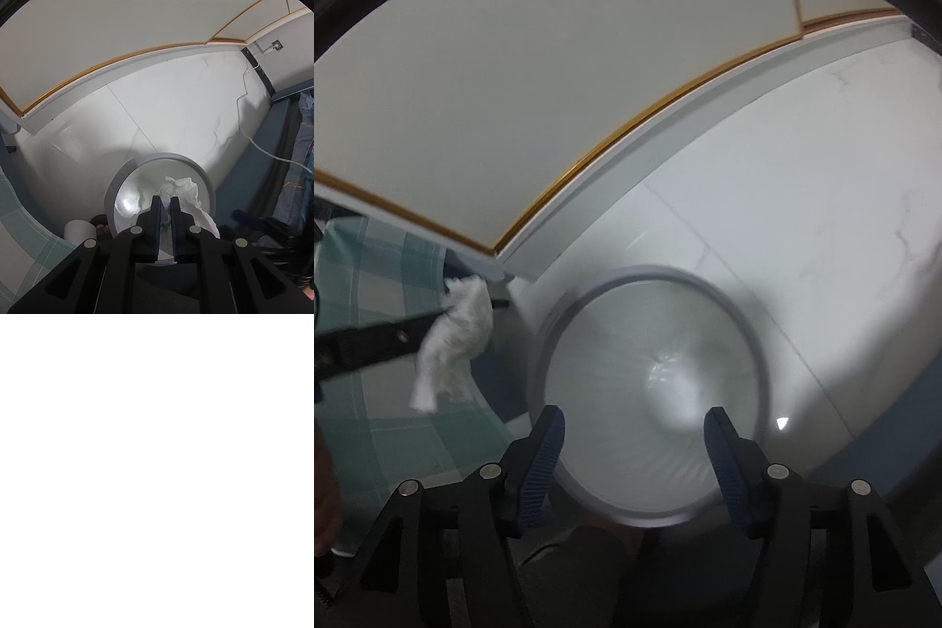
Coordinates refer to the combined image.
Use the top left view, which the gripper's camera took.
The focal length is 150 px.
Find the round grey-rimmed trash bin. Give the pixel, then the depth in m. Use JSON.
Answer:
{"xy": [126, 171], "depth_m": 0.216}

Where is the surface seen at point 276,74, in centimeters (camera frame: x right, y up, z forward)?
(100.3, 73.7, 81.7)

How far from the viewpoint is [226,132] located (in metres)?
0.652

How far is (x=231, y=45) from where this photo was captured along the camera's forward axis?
713mm

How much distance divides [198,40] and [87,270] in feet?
2.435

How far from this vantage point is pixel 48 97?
0.273m

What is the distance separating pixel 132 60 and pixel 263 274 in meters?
0.522

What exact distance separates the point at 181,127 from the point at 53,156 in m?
0.462

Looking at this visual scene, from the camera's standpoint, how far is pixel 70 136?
0.404 metres

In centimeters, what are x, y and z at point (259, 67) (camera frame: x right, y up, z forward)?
(88.5, 81.1, 89.6)

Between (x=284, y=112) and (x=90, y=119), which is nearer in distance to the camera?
(x=90, y=119)

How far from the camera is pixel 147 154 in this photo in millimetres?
496

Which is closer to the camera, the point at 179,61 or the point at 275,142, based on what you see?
the point at 275,142

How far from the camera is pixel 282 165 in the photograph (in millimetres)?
345

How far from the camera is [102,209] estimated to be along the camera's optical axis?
1.366 ft

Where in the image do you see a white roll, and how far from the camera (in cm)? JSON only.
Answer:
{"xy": [80, 230], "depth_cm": 24.3}

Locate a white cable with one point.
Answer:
(263, 151)

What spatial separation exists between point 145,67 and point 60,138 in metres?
0.413

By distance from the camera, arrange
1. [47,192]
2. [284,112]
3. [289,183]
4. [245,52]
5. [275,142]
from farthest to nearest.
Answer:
1. [245,52]
2. [284,112]
3. [275,142]
4. [47,192]
5. [289,183]

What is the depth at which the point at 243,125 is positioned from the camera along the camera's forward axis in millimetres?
722

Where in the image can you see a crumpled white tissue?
(184, 191)
